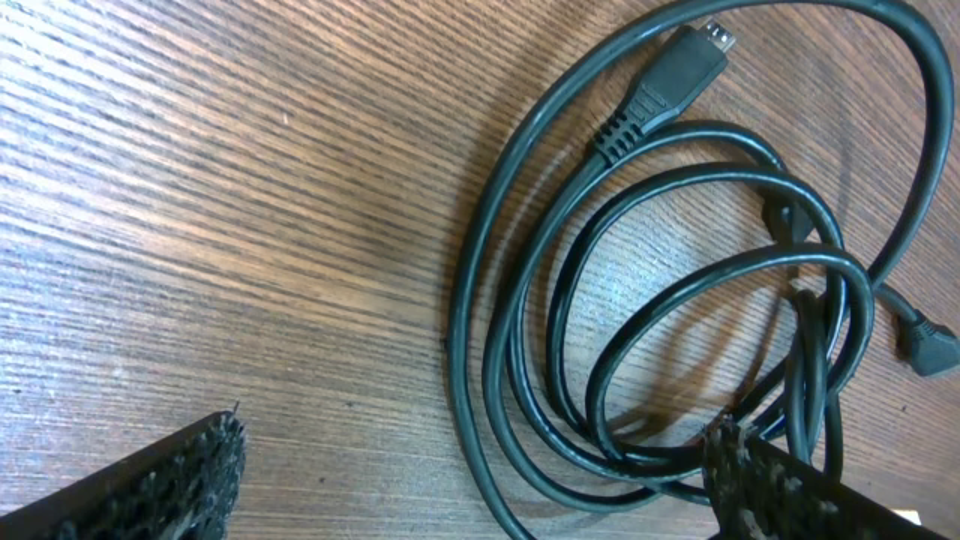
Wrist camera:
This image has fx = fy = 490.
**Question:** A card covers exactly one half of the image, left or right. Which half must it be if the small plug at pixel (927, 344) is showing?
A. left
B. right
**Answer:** A

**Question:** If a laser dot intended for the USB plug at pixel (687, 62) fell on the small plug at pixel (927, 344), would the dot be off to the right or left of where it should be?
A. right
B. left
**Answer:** A

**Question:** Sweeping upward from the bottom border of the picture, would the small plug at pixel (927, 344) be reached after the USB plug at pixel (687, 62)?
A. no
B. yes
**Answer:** A

